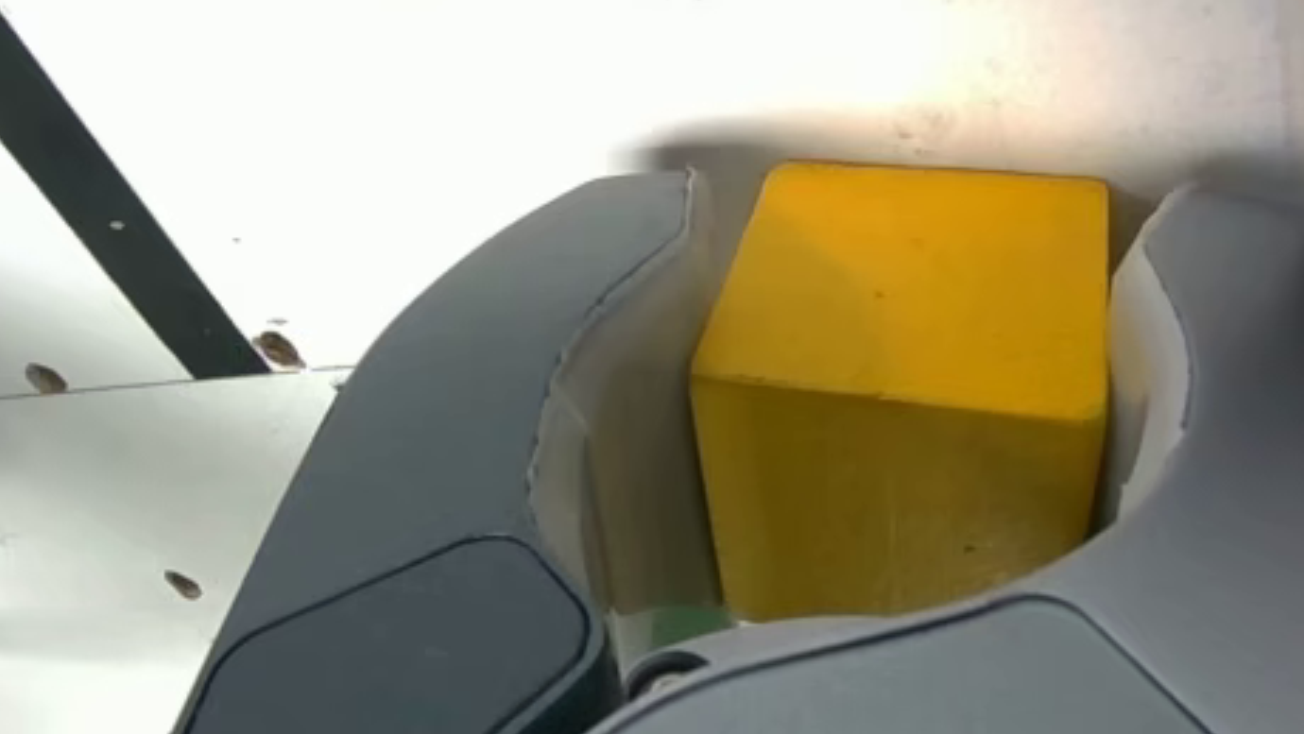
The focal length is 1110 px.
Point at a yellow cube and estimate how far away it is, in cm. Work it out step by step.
Location: (900, 361)
Endpoints: (692, 390), (1103, 398)
Size in the image = √((1103 - 692)² + (398 - 390)²) = 411 px
Real size ≈ 4.0 cm
Depth = focal length × real size / size in the image = 1110 × 4.0 / 411 = 10.8 cm
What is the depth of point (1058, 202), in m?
0.125
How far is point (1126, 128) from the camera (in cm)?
12.4
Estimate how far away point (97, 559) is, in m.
0.266
